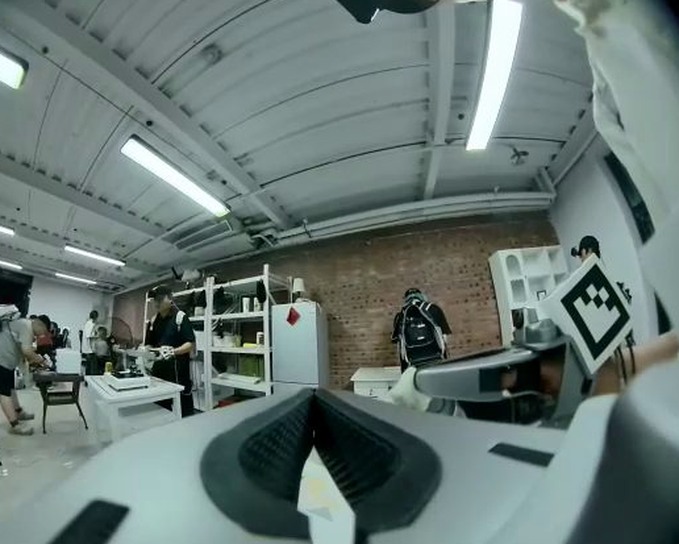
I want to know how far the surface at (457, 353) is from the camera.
Depth: 6.7 feet.
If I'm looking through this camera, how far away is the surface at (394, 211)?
It's 7.5 feet away.
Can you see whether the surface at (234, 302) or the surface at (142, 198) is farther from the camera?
The surface at (234, 302), I'd say.
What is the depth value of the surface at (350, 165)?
It's about 6.7 feet away.
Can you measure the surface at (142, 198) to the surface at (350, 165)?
I'd say 8.6 feet.
